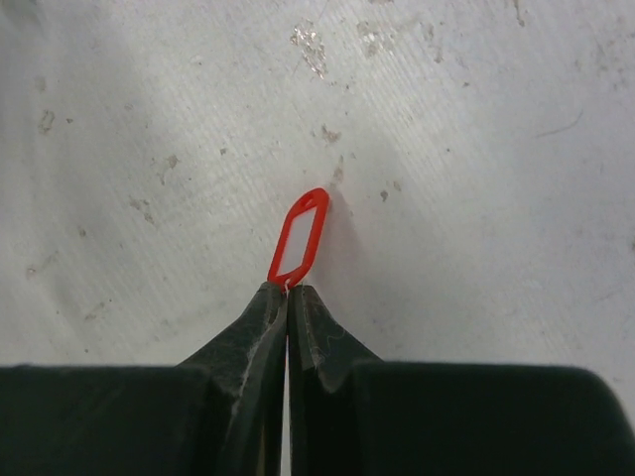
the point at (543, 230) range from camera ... 17.2cm
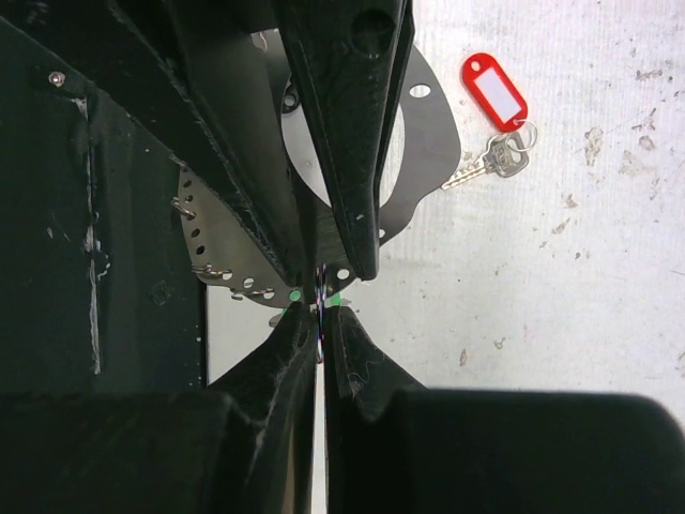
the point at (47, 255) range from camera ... 26.7cm
